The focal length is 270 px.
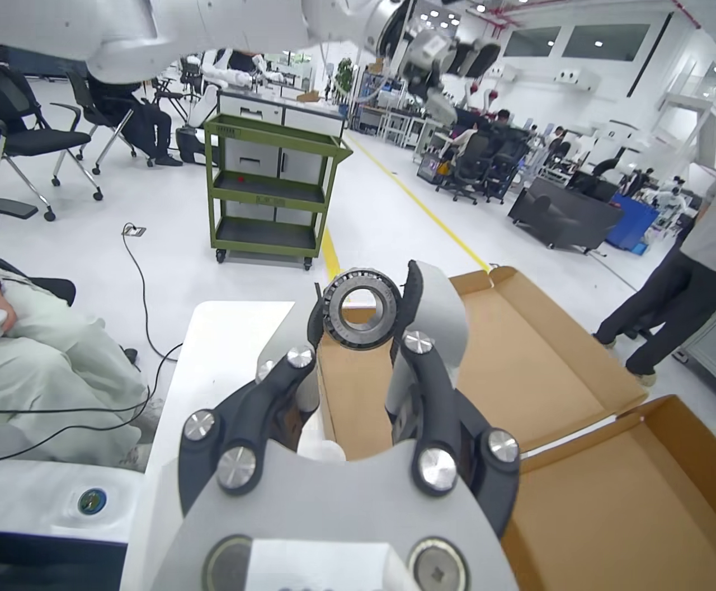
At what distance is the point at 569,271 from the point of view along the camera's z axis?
2630mm

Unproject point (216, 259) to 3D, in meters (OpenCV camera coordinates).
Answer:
(-0.823, -0.137, 1.631)

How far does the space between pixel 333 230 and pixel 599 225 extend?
10.007 feet

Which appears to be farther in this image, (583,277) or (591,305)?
(583,277)

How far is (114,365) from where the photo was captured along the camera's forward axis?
0.65 m

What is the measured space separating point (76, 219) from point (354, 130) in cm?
535.8

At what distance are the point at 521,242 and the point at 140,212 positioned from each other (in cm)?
363.7

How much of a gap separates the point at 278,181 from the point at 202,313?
1.33m

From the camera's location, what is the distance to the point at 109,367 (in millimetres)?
636

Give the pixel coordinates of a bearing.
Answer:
(363, 308)

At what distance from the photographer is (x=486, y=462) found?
0.204ft

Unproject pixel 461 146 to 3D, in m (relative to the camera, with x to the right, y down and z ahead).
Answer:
(1.539, -1.880, 3.617)

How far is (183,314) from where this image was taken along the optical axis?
4.122 feet

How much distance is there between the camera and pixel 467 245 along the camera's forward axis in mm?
2560

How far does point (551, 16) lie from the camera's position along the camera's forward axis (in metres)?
4.53

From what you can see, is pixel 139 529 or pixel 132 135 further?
pixel 132 135

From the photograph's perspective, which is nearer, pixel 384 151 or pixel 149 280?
pixel 149 280

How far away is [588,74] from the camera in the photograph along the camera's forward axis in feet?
13.76
